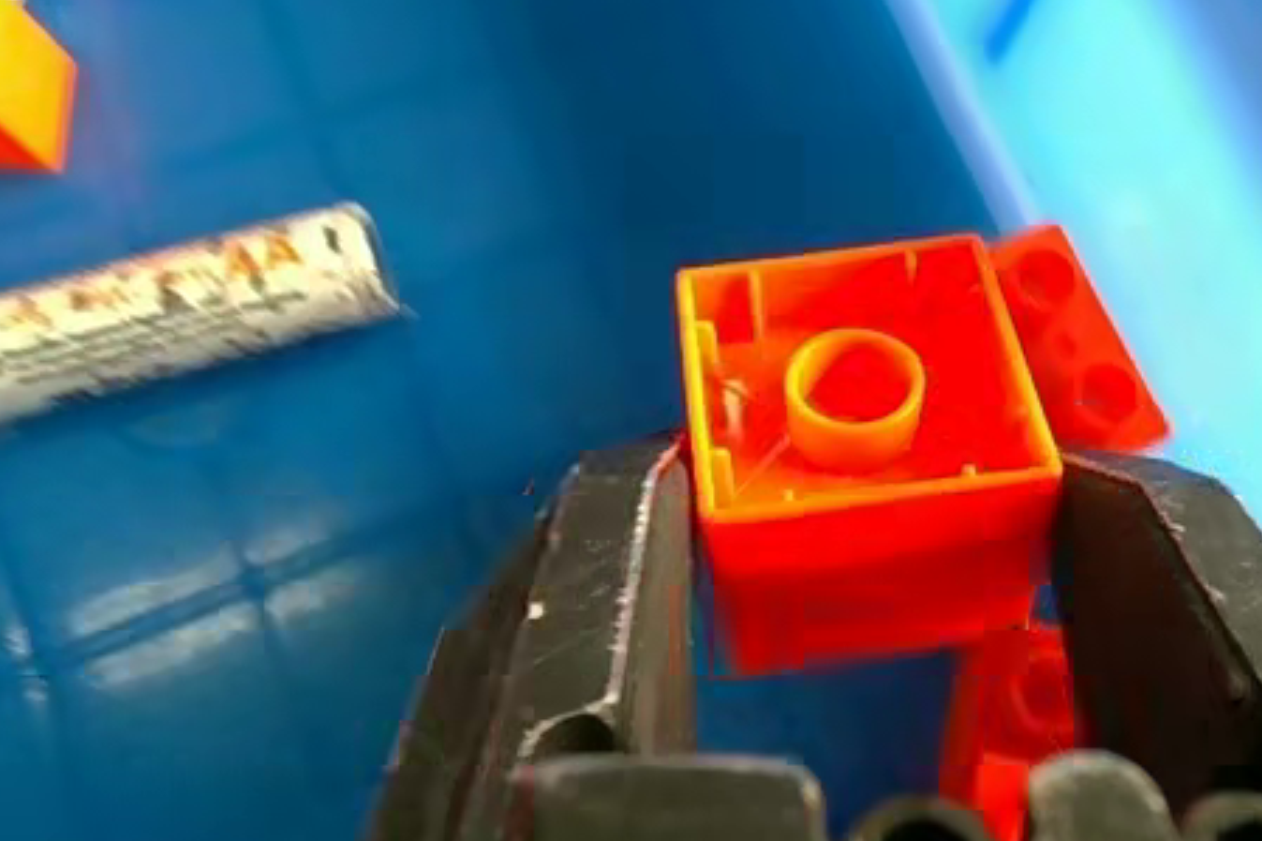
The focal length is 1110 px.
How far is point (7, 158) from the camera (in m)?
0.133
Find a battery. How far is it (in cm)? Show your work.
Position in the image: (68, 338)
Edges: (138, 258), (167, 375)
Apparent size = sqrt((167 - 138)**2 + (375 - 258)**2) = 121 px
Actual size ~ 1.4 cm
Depth = focal length * actual size / apparent size = 1110 * 1.4 / 121 = 12.8 cm
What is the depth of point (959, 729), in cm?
11.5
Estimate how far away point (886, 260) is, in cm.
10.7
